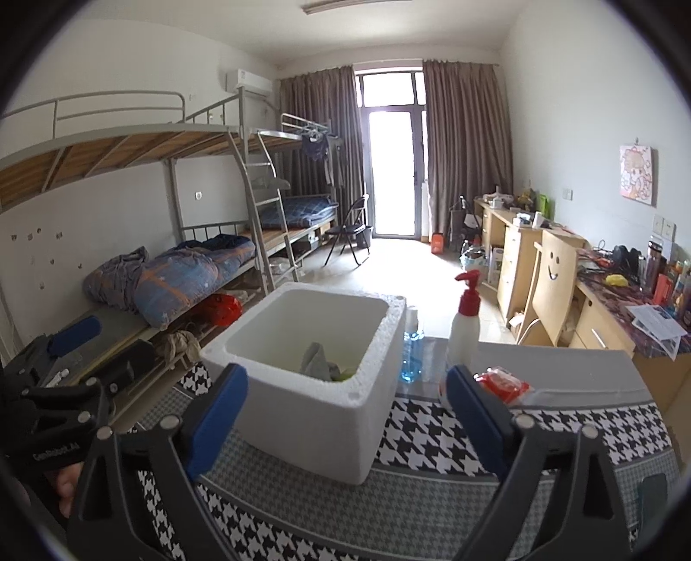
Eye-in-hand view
Q1. From where this photo was taken, how far away is the spot at column 328, row 204 (centimetres)?
A1. 352.6 centimetres

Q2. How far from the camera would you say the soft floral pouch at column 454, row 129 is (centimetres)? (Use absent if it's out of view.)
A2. absent

Q3. Compute the norm of the vector from the houndstooth-patterned tabletop at column 432, row 492 to the spot at column 284, row 448. Report lengths in centimetres. (Use absent if it's out of view.)
A3. 17.9 centimetres

Q4. Order the foam box at column 311, row 388 and the spot at column 135, row 418 by distance to the camera: which is closest? (Use absent if it's out of view.)
A4. the foam box at column 311, row 388

